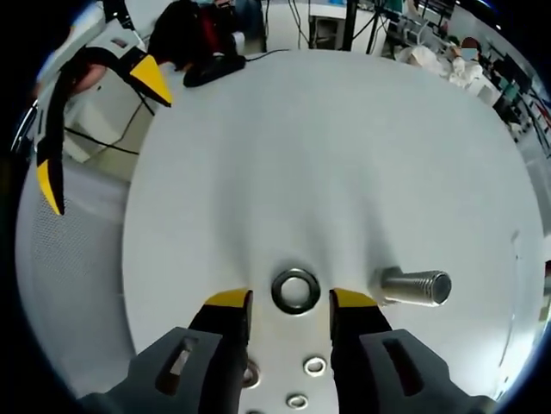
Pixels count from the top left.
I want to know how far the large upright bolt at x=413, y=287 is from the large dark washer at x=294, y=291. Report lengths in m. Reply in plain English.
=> Straight-line distance, the large upright bolt at x=413, y=287 to the large dark washer at x=294, y=291: 0.082 meters.
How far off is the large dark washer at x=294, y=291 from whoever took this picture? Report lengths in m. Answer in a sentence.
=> The camera sees the large dark washer at x=294, y=291 at a depth of 0.125 meters.
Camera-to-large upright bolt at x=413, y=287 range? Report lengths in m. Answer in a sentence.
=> The range from the camera to the large upright bolt at x=413, y=287 is 0.072 meters.
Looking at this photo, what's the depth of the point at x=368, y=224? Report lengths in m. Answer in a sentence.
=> The point at x=368, y=224 lies at roughly 0.139 meters from the camera.
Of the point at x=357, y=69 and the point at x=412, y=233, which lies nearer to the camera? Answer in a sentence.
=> Out of the point at x=357, y=69 and the point at x=412, y=233, closest to the camera is the point at x=412, y=233.
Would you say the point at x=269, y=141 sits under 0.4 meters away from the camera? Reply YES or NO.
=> YES.
